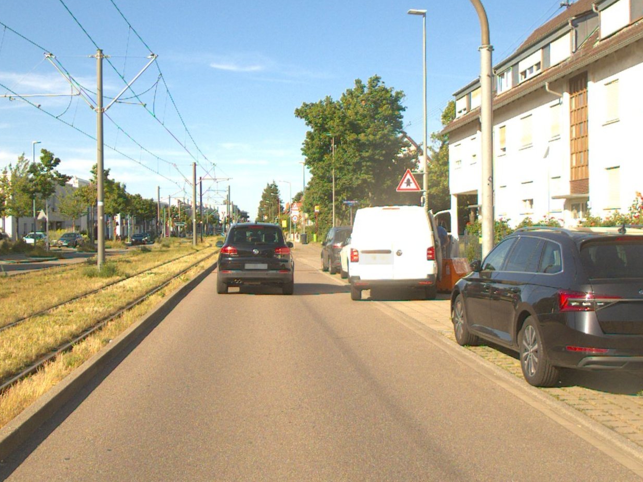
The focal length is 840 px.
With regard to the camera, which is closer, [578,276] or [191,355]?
[578,276]

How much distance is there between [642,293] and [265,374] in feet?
12.3

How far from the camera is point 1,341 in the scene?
11124 millimetres

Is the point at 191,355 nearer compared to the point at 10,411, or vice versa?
the point at 10,411

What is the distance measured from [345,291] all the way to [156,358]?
11.2 meters

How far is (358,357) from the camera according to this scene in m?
10.0

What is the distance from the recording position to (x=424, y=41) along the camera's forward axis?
29.2 meters

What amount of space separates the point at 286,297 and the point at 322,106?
4935 centimetres

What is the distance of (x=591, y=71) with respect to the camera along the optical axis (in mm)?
30172

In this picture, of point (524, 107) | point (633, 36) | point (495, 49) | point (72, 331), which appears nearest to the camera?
point (72, 331)

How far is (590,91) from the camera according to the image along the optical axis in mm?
30226

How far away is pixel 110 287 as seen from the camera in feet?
71.4

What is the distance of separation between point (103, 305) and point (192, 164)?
57840 millimetres

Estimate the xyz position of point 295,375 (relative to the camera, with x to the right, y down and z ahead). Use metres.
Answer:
(-0.27, 1.32, 8.68)

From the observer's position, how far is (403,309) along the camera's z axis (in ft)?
51.4

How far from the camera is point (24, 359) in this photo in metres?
9.70

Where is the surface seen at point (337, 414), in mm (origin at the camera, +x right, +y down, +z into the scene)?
(127, 1359, 6940)

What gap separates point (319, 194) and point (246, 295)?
4984 cm

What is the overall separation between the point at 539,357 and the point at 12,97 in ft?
77.5

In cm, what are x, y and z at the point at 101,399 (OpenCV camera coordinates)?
(-197, 136, 741)

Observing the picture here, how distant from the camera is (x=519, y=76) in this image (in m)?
38.8

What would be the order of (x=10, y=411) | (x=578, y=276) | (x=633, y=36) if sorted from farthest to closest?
(x=633, y=36), (x=578, y=276), (x=10, y=411)

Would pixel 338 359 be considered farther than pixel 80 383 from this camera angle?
Yes
